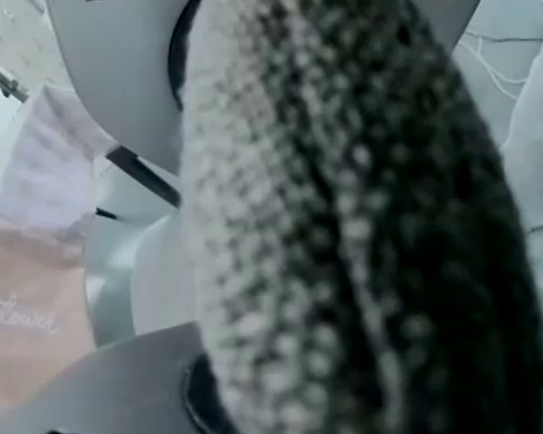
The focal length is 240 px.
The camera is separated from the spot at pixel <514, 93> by 59 centimetres.
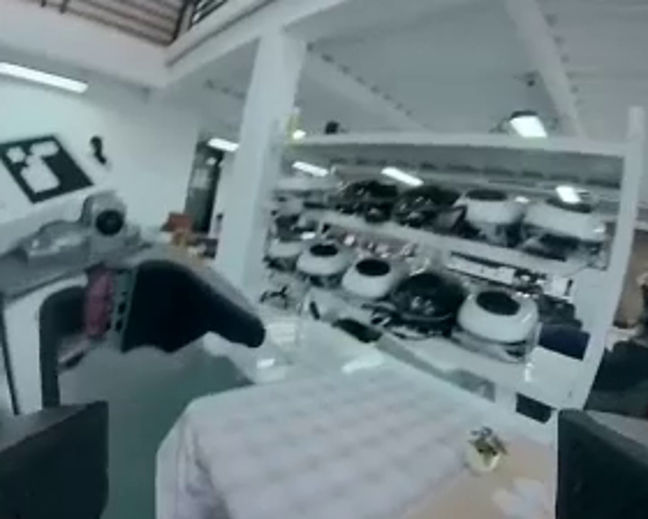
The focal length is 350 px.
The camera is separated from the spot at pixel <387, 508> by 48 centimetres.
